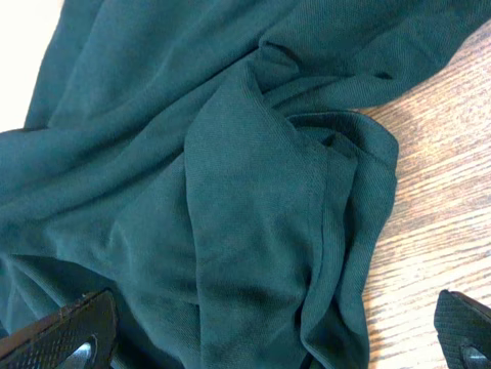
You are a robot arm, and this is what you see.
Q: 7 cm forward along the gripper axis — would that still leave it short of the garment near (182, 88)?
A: yes
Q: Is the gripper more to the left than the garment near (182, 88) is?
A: no
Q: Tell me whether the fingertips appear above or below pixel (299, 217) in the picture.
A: below
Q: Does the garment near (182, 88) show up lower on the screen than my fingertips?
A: no
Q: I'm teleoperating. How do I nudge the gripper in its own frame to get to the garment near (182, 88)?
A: left: 6.3 cm, then up: 3.9 cm, then forward: 13.7 cm
